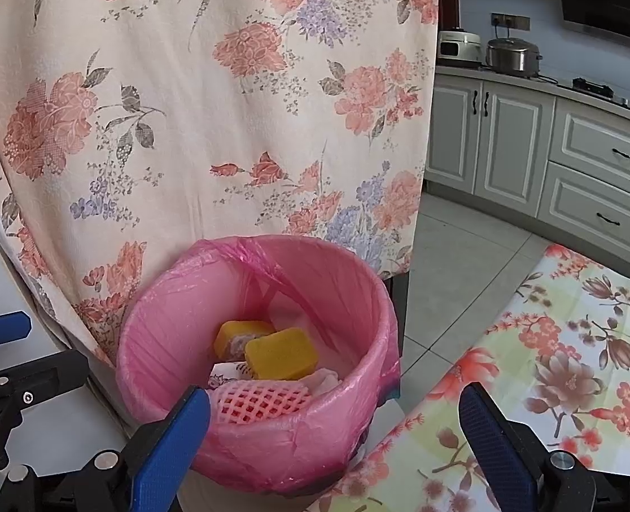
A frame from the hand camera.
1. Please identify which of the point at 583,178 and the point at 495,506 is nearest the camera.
the point at 495,506
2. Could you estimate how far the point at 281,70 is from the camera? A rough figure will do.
about 370 mm
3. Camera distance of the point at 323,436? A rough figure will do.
about 206 mm
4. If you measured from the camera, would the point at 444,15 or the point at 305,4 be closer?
the point at 305,4
